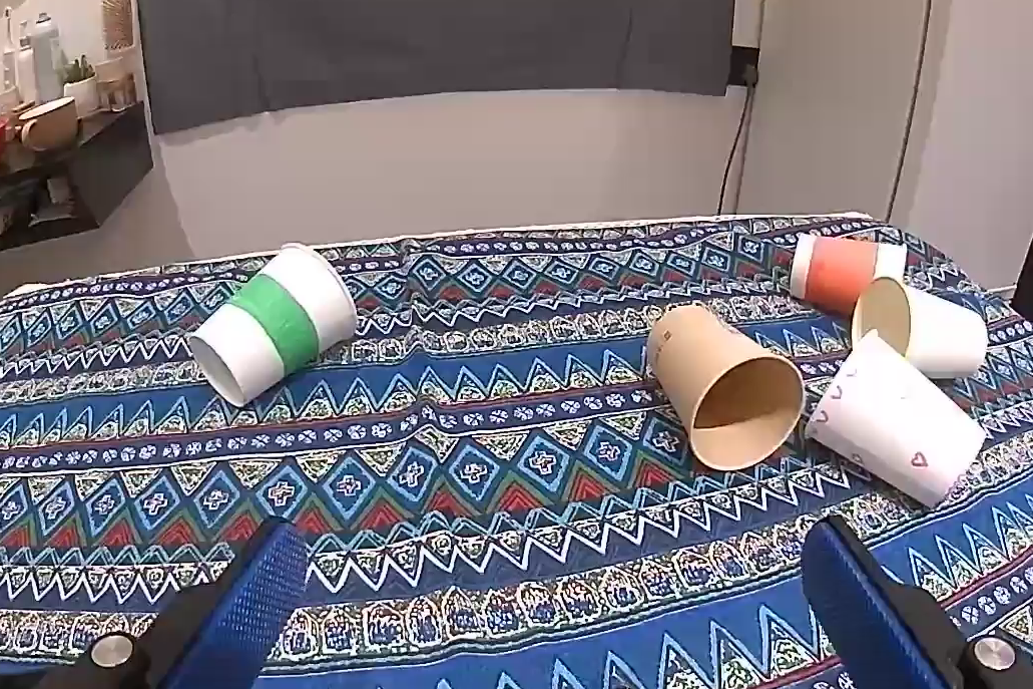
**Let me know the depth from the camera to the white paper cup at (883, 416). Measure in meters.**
0.290 meters

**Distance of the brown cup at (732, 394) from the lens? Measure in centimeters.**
35.1 centimeters

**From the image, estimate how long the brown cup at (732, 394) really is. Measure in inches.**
3.9 inches

